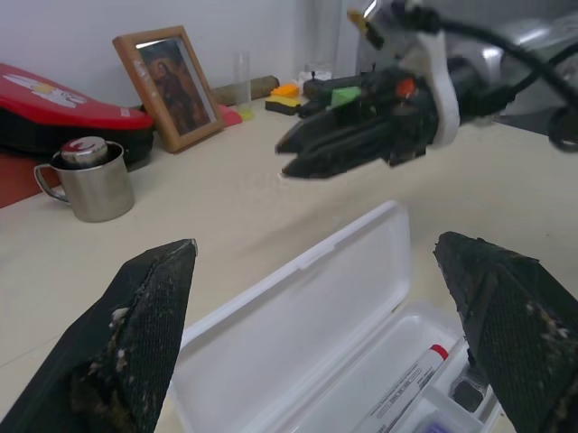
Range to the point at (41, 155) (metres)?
0.422
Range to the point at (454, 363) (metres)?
0.257
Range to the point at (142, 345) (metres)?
0.066
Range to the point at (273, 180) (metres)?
0.487
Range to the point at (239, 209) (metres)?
0.431
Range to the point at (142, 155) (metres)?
0.520
